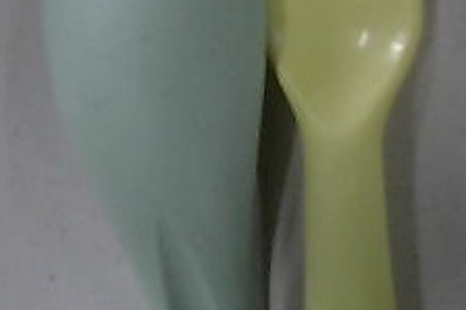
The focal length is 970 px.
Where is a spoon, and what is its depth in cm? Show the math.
Pixel: (154, 15)
Edge pixels: (73, 147), (256, 147)
Size in pixels = 256 - 73 = 183 px
Real size ≈ 2.9 cm
Depth = focal length × real size / size in pixels = 970 × 2.9 / 183 = 15.4 cm
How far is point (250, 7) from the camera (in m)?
0.150
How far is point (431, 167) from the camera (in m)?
0.156
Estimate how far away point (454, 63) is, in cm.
15.4
